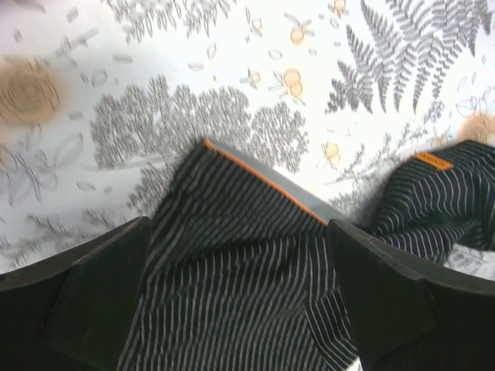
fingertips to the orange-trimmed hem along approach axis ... 0.046 metres
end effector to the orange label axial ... 0.089 metres
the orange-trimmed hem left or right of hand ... left
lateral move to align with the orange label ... right: 0.147 metres
